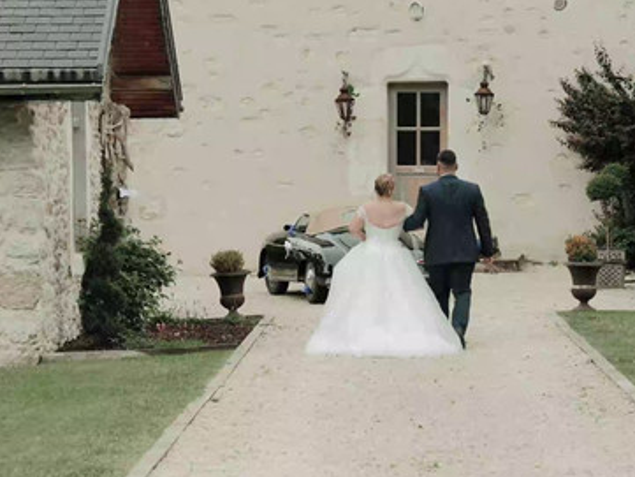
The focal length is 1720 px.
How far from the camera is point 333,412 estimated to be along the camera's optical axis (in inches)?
447

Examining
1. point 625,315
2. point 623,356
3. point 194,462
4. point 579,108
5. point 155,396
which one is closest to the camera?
point 194,462

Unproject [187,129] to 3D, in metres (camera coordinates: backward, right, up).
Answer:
(-28.05, -2.10, 1.77)

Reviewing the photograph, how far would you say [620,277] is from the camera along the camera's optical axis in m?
23.4

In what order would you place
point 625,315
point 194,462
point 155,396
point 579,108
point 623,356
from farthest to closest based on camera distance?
point 579,108 → point 625,315 → point 623,356 → point 155,396 → point 194,462

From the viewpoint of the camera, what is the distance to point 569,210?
27378 millimetres

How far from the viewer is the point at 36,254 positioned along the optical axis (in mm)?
14903

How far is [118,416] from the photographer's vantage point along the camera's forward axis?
11.2 m

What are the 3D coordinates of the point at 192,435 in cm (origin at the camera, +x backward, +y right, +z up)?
(-1031, -73, -116)

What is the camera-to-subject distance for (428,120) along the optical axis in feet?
91.4

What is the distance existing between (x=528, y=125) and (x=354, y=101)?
9.28 feet

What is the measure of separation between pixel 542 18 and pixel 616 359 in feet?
46.5

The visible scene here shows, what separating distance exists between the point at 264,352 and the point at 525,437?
5.14 meters

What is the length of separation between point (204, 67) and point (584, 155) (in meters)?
6.32

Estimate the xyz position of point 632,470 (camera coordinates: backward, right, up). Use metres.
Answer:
(-8.93, 1.64, -1.21)

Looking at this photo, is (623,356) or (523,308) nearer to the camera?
(623,356)

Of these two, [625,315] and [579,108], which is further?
[579,108]

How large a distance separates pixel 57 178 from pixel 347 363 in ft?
11.4

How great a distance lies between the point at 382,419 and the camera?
11.0 metres

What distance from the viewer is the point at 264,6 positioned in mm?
28030

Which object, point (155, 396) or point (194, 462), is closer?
point (194, 462)

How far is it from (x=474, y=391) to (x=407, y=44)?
1590cm

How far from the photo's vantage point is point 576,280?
759 inches
